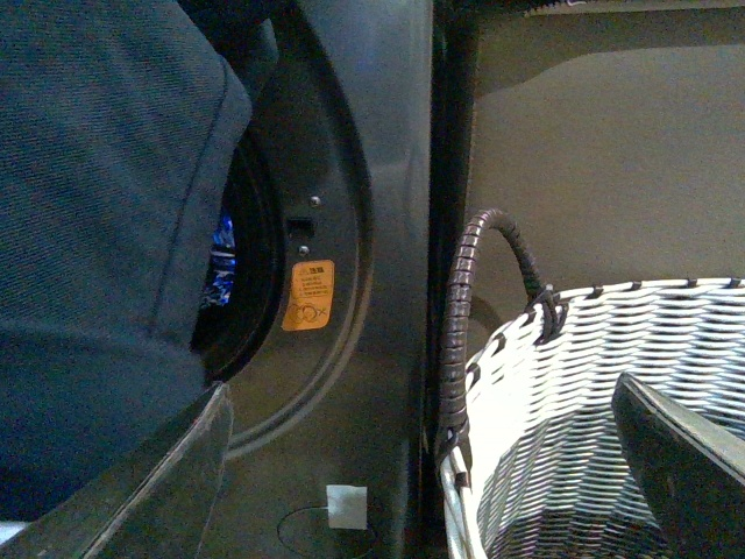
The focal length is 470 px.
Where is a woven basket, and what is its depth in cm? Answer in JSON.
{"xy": [559, 386], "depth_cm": 36.1}
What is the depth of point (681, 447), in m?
0.077
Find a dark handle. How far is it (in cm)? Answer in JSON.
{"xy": [466, 316], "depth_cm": 20.0}
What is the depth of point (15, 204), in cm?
10.3
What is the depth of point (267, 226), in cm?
32.9
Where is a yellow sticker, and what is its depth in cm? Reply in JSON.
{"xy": [309, 297], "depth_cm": 35.5}
